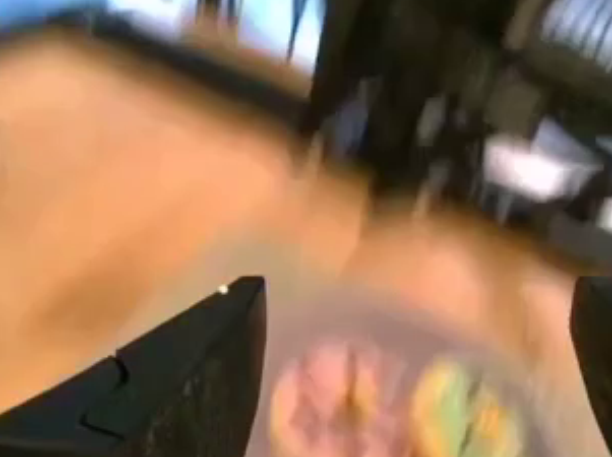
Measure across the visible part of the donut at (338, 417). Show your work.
Real size ≈ 7.4 cm
Edges: (271, 421), (405, 421)
Apparent size = 405 - 271 = 134 px
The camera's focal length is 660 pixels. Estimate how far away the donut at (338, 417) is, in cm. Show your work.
Distance from the camera = focal length * real size / apparent size = 660 * 7.4 / 134 = 36.4 cm
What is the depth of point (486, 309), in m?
0.532
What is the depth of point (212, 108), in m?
0.664
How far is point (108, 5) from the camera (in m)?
0.743
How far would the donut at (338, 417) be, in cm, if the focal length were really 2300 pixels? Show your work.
Distance from the camera = focal length * real size / apparent size = 2300 * 7.4 / 134 = 127.0 cm
